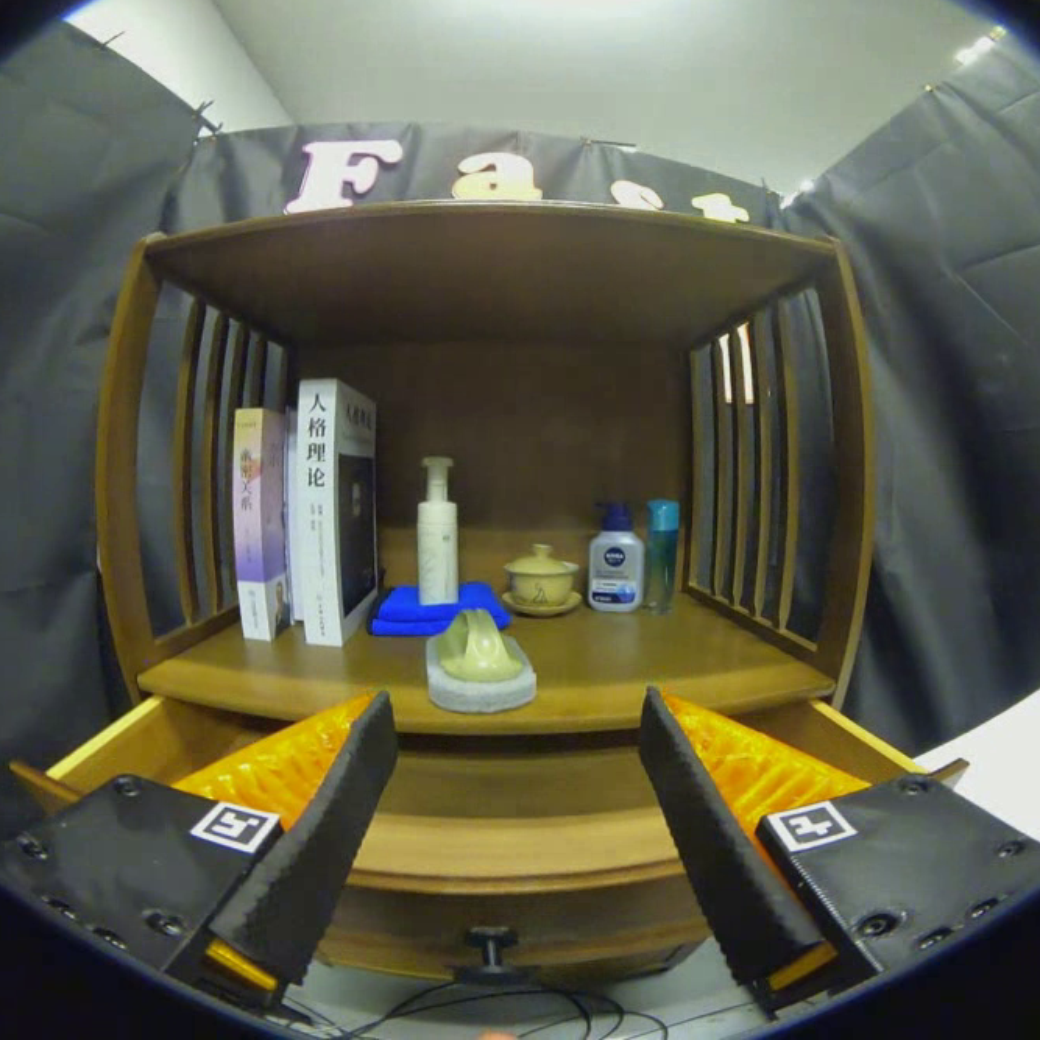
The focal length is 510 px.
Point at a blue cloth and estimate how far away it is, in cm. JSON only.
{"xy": [409, 616], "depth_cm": 47.0}
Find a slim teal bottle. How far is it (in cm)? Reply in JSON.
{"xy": [665, 515], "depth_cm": 53.9}
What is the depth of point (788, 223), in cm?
126.1
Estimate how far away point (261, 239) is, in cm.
30.0
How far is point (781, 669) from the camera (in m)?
0.353
